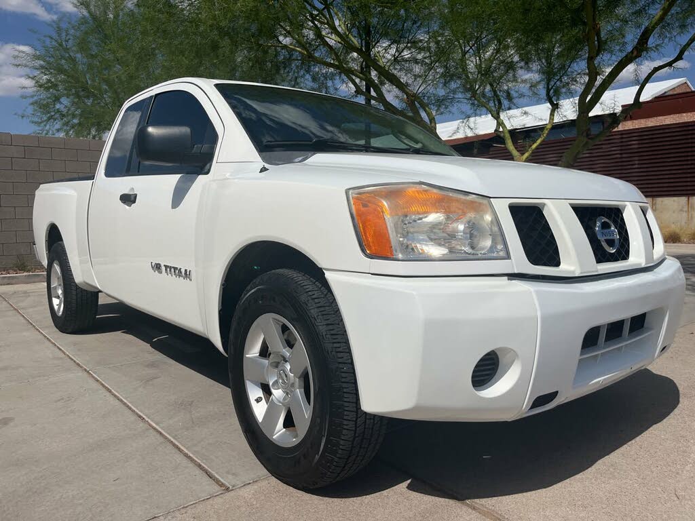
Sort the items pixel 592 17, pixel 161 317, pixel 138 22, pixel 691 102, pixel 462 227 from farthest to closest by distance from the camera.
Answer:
pixel 691 102, pixel 138 22, pixel 592 17, pixel 161 317, pixel 462 227

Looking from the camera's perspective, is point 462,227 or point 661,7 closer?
point 462,227

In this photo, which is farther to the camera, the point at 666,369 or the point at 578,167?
the point at 578,167

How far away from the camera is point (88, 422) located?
3.09 meters

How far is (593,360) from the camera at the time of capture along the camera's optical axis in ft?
7.61

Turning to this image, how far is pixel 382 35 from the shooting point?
33.0 feet

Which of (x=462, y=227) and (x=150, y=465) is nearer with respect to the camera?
(x=462, y=227)

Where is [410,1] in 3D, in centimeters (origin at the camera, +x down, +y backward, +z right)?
(-378, -916, 92)

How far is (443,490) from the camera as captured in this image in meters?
2.38

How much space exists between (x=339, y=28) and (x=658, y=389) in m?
8.36

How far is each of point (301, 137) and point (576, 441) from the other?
1.89 meters

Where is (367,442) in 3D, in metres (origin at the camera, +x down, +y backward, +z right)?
(0.63, -2.19, 0.07)

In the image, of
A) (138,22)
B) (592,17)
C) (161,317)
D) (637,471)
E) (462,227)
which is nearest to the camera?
(462,227)

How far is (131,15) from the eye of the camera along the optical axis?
40.7 ft

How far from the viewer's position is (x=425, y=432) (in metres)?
2.96

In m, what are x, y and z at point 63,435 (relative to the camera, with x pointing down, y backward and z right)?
(0.82, -2.93, -1.32)

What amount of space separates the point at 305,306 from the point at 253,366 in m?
0.51

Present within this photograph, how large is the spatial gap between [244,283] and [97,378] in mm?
1511

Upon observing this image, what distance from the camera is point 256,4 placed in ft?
28.7

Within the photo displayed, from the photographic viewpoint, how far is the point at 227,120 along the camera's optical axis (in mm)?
3027

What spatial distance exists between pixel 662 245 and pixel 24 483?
2926mm

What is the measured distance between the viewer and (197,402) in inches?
131

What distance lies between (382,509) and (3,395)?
8.02ft
